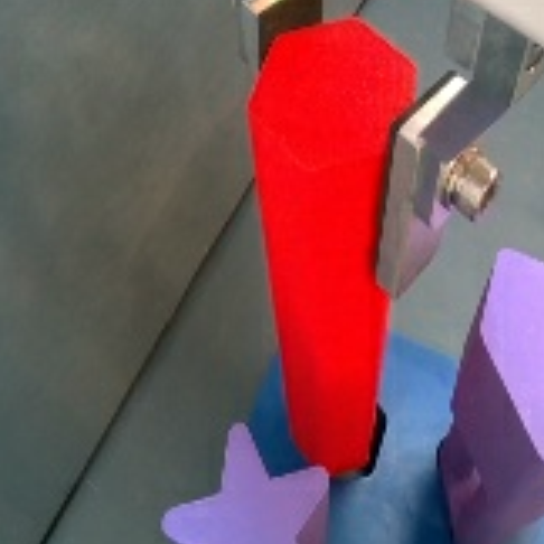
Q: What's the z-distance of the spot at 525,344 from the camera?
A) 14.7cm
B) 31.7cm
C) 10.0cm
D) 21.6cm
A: A) 14.7cm
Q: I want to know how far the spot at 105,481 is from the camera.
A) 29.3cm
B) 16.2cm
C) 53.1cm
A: A) 29.3cm
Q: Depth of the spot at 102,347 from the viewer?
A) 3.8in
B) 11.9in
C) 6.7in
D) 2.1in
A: B) 11.9in
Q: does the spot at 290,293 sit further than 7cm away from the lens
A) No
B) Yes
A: B) Yes
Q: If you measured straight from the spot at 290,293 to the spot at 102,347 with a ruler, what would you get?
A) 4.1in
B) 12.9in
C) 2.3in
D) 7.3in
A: D) 7.3in
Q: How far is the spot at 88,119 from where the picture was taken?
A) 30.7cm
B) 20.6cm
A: A) 30.7cm
